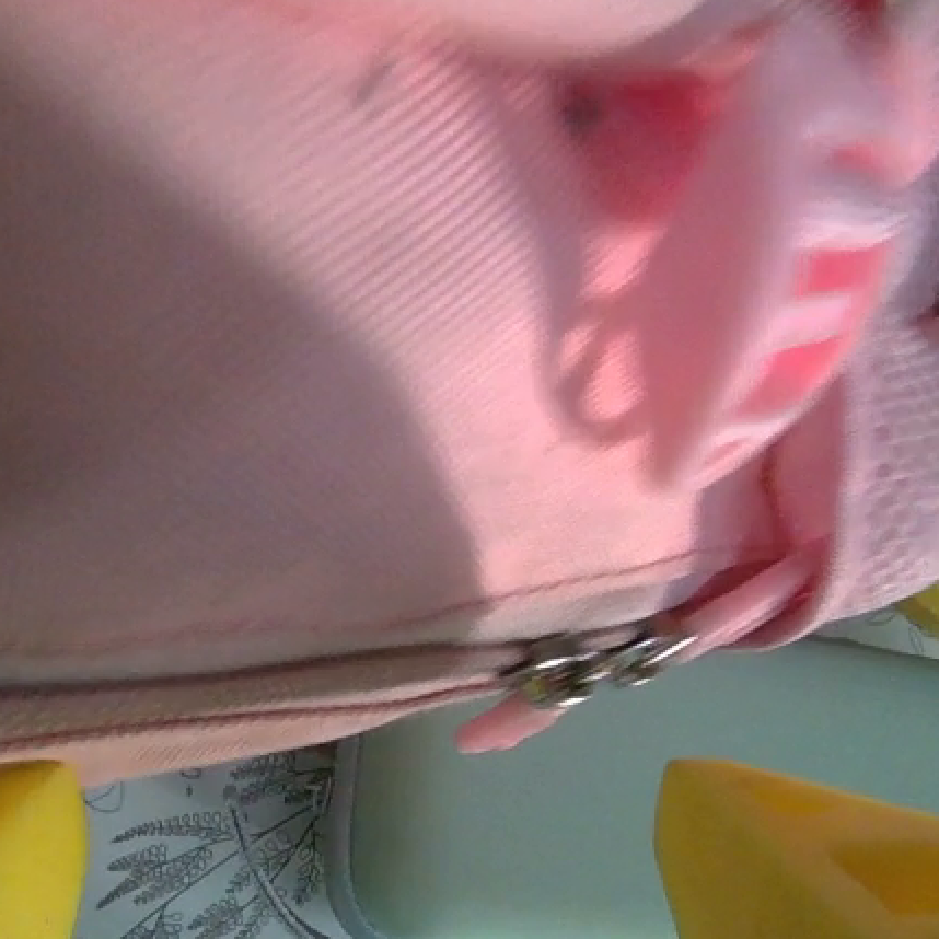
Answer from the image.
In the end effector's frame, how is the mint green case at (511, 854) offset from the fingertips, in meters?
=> 0.028 m right, 0.064 m down, 0.048 m forward.
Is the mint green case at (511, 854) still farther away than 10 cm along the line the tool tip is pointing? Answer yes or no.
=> No.
